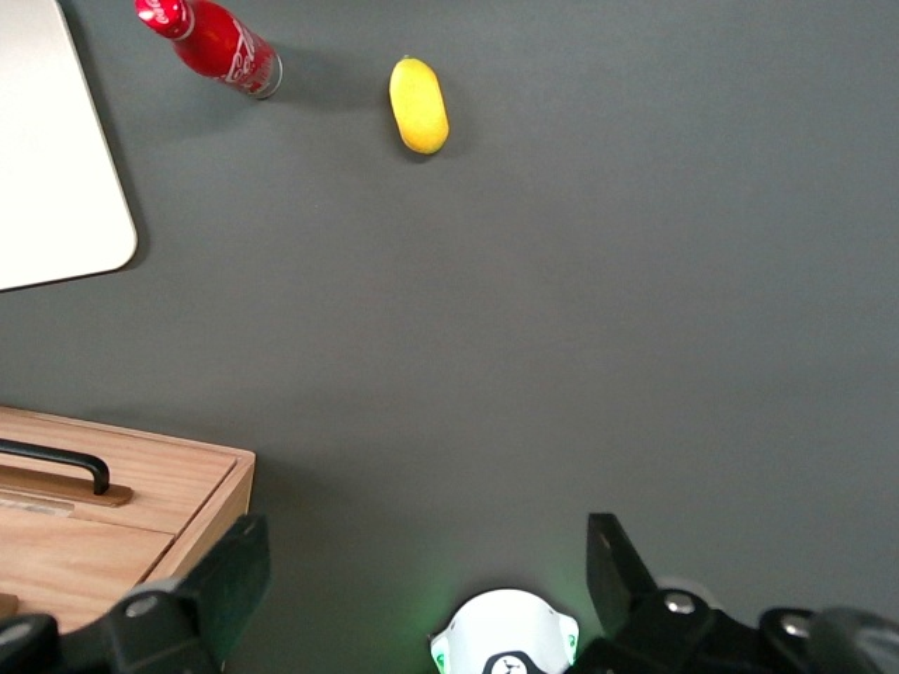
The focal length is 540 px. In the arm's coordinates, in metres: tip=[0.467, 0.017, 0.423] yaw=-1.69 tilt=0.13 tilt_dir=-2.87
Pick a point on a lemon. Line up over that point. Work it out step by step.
Lemon: at (419, 103)
Going straight down, the gripper lands at: (427, 289)
Offset right in the picture ~ -0.001 m
Offset up in the picture ~ 0.176 m
Picture right, in the arm's axes = (cos(yaw), sin(yaw)) = (cos(-1.69), sin(-1.69)) = (-0.119, -0.993)
Picture up, in the arm's axes = (-sin(yaw), cos(yaw)) = (0.993, -0.119)
Move = offset right * picture right + offset up * picture up = -0.001 * (-0.119, -0.993) + 0.176 * (0.993, -0.119) = (0.175, -0.020) m
New position = tip + move = (0.467, 0.017) + (0.175, -0.020) = (0.642, -0.003) m
Distance to move = sqrt(0.175**2 + (-0.020)**2) = 0.176 m
Lined up before moving (within 0.02 m)? 0.176 >= 0.02, so no
